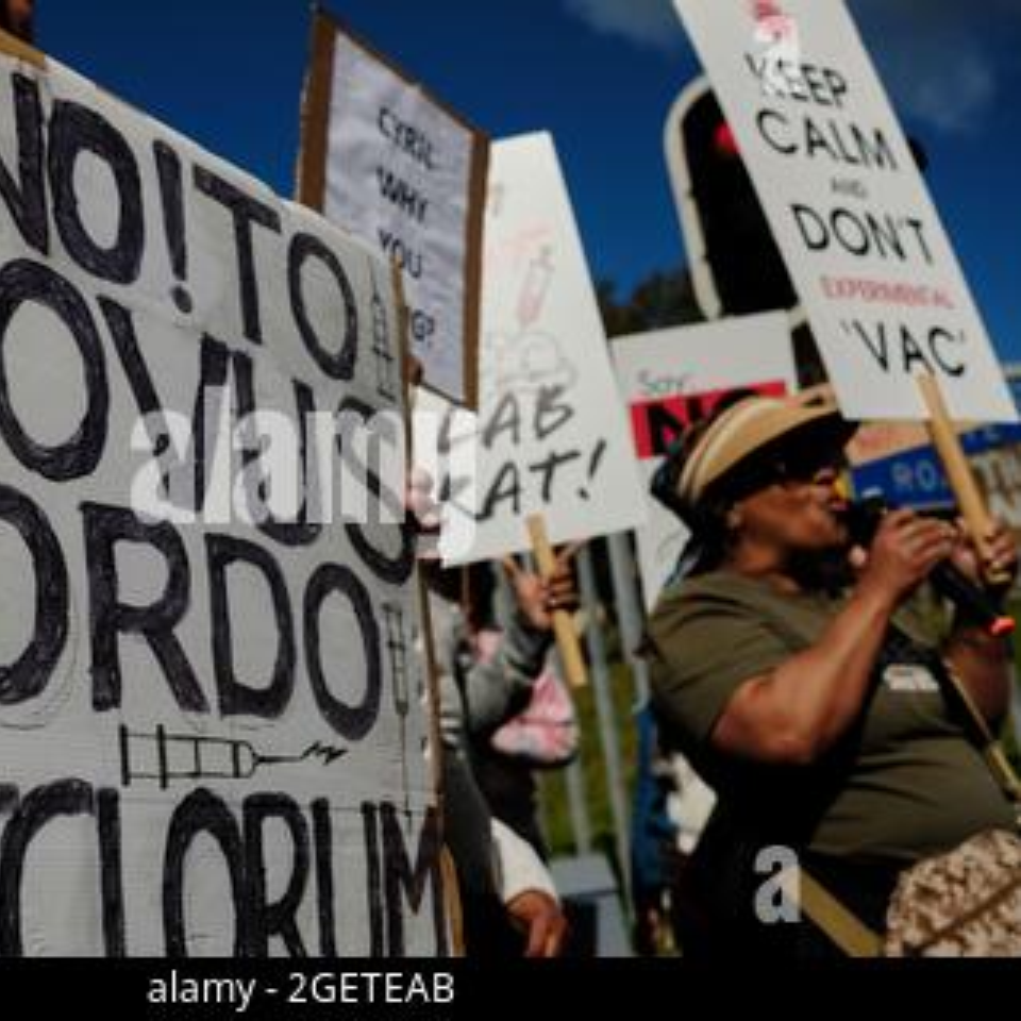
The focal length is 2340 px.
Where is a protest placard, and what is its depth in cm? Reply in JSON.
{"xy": [537, 378], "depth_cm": 392.9}
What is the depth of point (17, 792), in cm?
204.9
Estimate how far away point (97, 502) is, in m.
2.170
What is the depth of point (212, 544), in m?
2.282
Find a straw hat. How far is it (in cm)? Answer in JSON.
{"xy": [757, 435], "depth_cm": 305.2}
